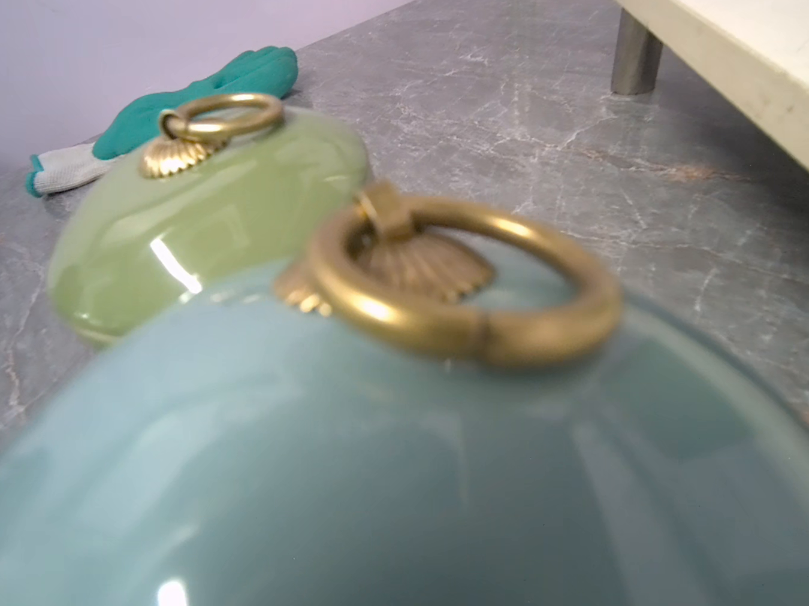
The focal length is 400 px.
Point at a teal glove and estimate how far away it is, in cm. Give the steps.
Location: (263, 70)
Edge pixels: (104, 132), (296, 62)
Apparent span = sqrt((296 - 104)^2 + (132 - 62)^2) = 204 px
Real span ≈ 16.5 cm
Depth = focal length * real span / apparent span = 400 * 16.5 / 204 = 32.4 cm
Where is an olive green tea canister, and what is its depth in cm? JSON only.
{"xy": [211, 203], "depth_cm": 8.0}
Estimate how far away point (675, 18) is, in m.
0.155
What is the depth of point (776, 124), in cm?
11.2
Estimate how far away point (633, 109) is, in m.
0.233
